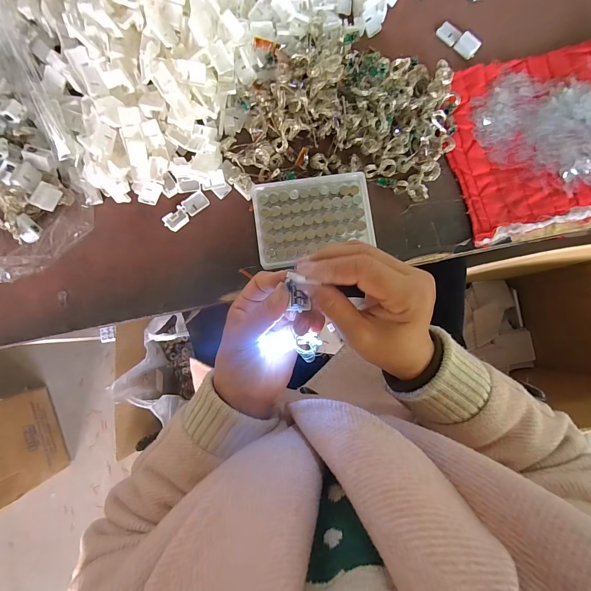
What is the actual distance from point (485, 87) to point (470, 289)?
71.9 centimetres

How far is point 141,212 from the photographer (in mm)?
367

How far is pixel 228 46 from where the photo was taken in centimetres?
33.4

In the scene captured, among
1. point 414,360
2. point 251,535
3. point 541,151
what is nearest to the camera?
point 251,535

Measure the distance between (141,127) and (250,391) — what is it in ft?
0.94

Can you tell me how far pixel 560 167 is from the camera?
0.38 metres

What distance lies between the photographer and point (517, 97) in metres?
0.39

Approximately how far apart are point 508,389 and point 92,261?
45.0cm

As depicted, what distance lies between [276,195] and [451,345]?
0.23 metres

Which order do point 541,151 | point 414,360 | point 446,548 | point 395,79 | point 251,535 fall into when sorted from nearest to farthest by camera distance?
point 446,548, point 251,535, point 414,360, point 395,79, point 541,151

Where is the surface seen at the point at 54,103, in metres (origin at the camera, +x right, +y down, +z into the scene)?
(-0.261, -0.207, 0.340)

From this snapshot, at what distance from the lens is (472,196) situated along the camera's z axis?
0.38 meters

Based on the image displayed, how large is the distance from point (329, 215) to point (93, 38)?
29.9 cm

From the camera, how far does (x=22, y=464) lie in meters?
0.88

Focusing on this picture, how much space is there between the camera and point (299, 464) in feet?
0.78

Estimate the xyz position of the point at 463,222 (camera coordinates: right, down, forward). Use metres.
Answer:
(0.203, -0.088, 0.380)

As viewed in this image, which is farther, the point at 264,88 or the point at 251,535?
the point at 264,88

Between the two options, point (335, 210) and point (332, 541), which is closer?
point (332, 541)

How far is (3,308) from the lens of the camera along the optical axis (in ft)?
1.19

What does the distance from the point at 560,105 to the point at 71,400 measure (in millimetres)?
1367

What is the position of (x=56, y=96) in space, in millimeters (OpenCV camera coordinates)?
(-261, -217, 343)

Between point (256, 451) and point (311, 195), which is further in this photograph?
point (311, 195)

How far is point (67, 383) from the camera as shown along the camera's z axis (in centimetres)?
102.9
